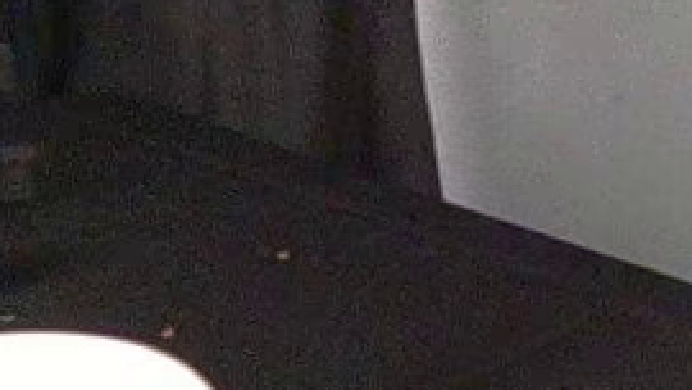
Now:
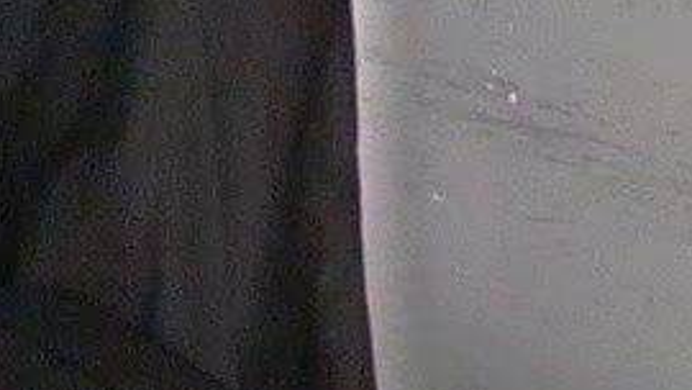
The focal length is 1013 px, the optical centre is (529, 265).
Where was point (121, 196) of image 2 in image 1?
[167, 5]
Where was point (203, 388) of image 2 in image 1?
[257, 146]
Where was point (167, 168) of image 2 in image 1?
out of view
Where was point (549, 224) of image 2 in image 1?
out of view
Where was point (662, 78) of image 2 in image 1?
out of view
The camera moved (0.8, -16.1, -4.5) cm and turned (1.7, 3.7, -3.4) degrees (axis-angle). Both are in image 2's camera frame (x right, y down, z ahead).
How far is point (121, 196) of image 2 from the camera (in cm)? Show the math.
Match in image 1: (167, 5)
Lens distortion: small
Corrected for the turn = (167, 5) rotated by (-1.7, -3.7, 3.4) degrees = (110, 7)
Parallax in y = 7 - 196 = -189 px
Pixels from centre = 7 - 265 = -258 px
Depth = (focal length * move down - pixels from centre * move ahead) / parallax = (1013 * (-16.1) - (-258) * (-4.5)) / (-189) = (-16309.3 - 1161) / (-189) = -17470.3 / (-189) = 92.4 cm
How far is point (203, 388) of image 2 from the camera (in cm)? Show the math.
Match in image 1: (257, 146)
Lens distortion: small
Corrected for the turn = (257, 146) rotated by (-1.7, -3.7, 3.4) degrees = (193, 156)
Parallax in y = 156 - 388 = -232 px
Pixels from centre = 156 - 265 = -109 px
Depth = (focal length * move down - pixels from centre * move ahead) / parallax = (1013 * (-16.1) - (-109) * (-4.5)) / (-232) = (-16309.3 - 490.5) / (-232) = -16799.8 / (-232) = 72.4 cm
